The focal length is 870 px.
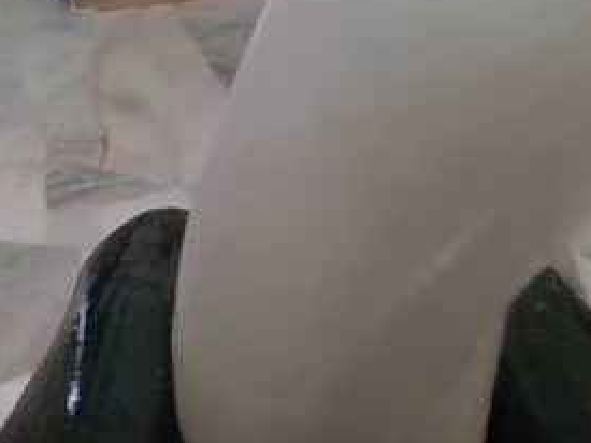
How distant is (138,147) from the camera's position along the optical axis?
121.5 centimetres

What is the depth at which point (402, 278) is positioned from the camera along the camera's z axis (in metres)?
0.066

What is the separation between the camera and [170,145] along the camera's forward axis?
4.006ft

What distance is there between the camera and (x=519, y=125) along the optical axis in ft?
0.207

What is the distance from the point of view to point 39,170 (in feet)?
3.835

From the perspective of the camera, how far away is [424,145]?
0.065m

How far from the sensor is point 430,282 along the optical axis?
6.6 centimetres

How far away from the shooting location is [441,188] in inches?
2.59

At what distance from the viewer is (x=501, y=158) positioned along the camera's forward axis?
6.5 centimetres
